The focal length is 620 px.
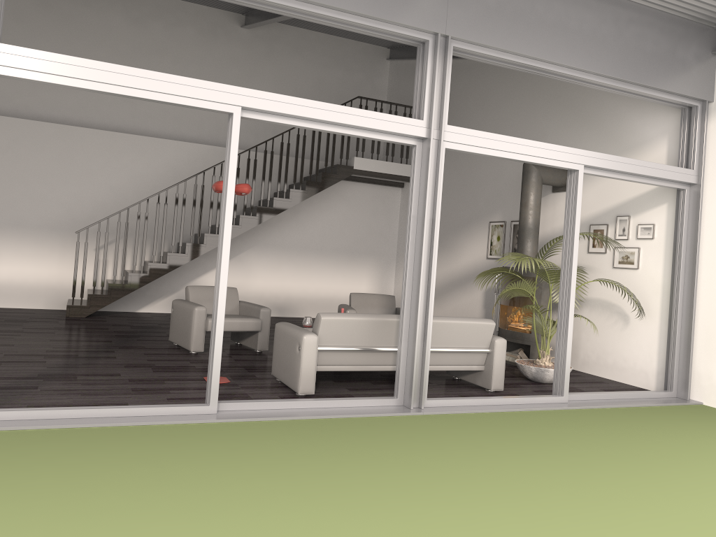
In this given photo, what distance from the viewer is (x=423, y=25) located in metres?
4.97

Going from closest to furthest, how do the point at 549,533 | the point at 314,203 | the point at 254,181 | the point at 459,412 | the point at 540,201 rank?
the point at 549,533 < the point at 459,412 < the point at 540,201 < the point at 254,181 < the point at 314,203

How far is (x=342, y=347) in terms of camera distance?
5351mm

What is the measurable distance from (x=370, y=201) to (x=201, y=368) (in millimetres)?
6784

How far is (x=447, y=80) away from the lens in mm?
5131

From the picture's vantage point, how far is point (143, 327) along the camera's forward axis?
28.5ft

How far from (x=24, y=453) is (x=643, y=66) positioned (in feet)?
19.6

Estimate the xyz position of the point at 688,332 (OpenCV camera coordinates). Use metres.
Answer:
(3.36, 0.90, 6.31)

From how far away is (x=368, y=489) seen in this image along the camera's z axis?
10.6ft

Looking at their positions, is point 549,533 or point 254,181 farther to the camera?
point 254,181

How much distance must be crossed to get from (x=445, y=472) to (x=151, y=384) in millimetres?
2808

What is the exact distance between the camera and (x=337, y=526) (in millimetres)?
2753

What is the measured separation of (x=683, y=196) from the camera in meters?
6.42

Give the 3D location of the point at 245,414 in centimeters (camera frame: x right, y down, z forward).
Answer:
(-81, 122, 445)

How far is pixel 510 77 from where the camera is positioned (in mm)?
9533

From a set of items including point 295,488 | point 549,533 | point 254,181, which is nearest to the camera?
point 549,533

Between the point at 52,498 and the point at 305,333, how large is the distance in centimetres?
259

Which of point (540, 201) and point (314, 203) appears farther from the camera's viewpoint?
point (314, 203)

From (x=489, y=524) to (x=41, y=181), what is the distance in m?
9.35

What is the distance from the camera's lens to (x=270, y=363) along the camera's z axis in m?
6.67

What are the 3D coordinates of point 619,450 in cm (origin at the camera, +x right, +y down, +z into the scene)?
(182, 144, 431)

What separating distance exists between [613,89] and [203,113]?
26.6 ft

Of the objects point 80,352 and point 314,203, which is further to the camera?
point 314,203
